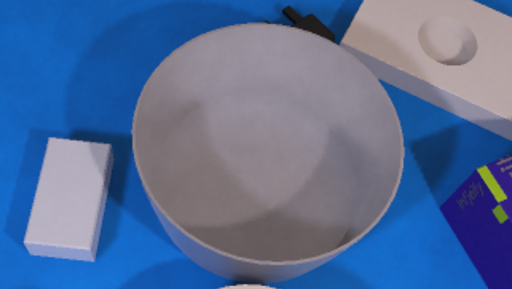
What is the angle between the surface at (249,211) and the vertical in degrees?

90

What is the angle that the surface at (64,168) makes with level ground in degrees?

0

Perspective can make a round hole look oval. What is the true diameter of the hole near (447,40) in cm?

4.3

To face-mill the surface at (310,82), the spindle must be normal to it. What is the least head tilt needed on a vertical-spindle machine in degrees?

81

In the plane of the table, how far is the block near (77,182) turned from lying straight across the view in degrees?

86

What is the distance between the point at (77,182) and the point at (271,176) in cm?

12.0

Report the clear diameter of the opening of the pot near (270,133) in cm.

14.6

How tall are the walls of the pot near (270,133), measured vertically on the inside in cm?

6.2

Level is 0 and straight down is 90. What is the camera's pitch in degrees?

61

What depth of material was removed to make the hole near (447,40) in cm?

1.5

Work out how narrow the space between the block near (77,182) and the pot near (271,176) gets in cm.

2.2

